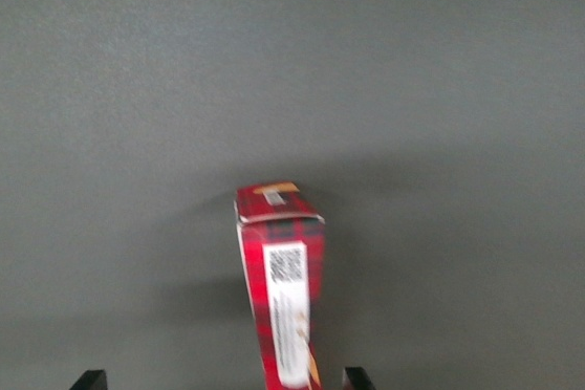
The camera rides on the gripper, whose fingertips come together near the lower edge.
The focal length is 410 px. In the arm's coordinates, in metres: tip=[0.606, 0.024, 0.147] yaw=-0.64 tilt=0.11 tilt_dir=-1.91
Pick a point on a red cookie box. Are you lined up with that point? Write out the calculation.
Red cookie box: at (283, 330)
Where the gripper would land: (228, 259)
Offset right in the image ≈ 0.029 m
Offset up in the image ≈ -0.004 m
Image right, in the arm's axes = (cos(yaw), sin(yaw)) = (cos(-0.64), sin(-0.64)) = (0.802, -0.597)
Image up, in the arm's axes = (-sin(yaw), cos(yaw)) = (0.597, 0.802)
Move = offset right × image right + offset up × image up = 0.029 × (0.802, -0.597) + (-0.004) × (0.597, 0.802) = (0.021, -0.021) m
Goal = tip + move = (0.606, 0.024) + (0.021, -0.021) = (0.627, 0.003) m
Distance to move = √(0.021² + (-0.021)²) = 0.030 m
Lined up (within 0.02 m)? 0.030 ≥ 0.02, so no
